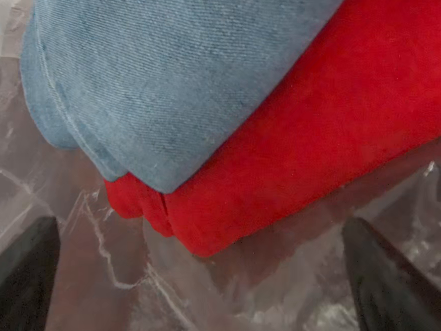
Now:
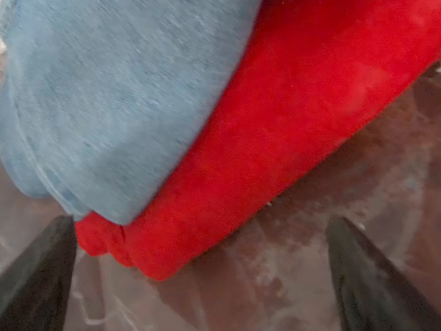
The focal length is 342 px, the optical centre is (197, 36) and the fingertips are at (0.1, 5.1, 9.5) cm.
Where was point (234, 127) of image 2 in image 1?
[318, 91]
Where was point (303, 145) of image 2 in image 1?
[414, 121]
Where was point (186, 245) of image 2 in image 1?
[239, 220]
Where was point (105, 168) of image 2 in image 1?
[149, 127]
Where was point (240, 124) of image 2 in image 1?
[328, 88]
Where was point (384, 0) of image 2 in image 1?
out of view
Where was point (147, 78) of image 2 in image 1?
[213, 21]
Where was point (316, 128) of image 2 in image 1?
[437, 101]
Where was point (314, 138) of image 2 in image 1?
[432, 114]
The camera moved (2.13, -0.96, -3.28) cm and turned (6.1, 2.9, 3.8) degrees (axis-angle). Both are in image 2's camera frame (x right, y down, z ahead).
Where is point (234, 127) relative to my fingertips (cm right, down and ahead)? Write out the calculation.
Match in image 1: (318, 91)
Lens distortion: small
Without the rotation = (318, 91) rotated by (-6.1, -2.9, -3.8) degrees = (306, 120)
Disparity in x = 306 - 234 = 72 px
Pixels from centre = 306 - 197 = 109 px
Depth = (focal length · move right - pixels from centre · move ahead) / disparity = (342 · 2.13 - 109 · (-3.28)) / 72 = (728.46 - (-357.52)) / 72 = 1085.98 / 72 = 15.1 cm
Right of the camera ≈ 1.7 cm
Down from the camera ≈ 3.7 cm
Offset = (right, down, depth) - fingertips = (1.7, 3.7, 15.1) - (0.1, 5.1, 9.5) = (1.6, -1.4, 5.6) cm
Would the fingertips close on that exact spot? no
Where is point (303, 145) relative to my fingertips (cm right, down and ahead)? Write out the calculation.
Match in image 1: (414, 121)
Lens distortion: small
Without the rotation = (414, 121) rotated by (-6.1, -2.9, -3.8) degrees = (403, 143)
Disparity in x = 403 - 303 = 100 px
Pixels from centre = 403 - 197 = 206 px
Depth = (focal length · move right - pixels from centre · move ahead) / disparity = (342 · 2.13 - 206 · (-3.28)) / 100 = (728.46 - (-675.68)) / 100 = 1404.14 / 100 = 14.0 cm
Right of the camera ≈ 4.4 cm
Down from the camera ≈ 4.2 cm
Offset = (right, down, depth) - fingertips = (4.4, 4.2, 14.0) - (0.1, 5.1, 9.5) = (4.3, -0.9, 4.5) cm
Would the fingertips close on that exact spot? no
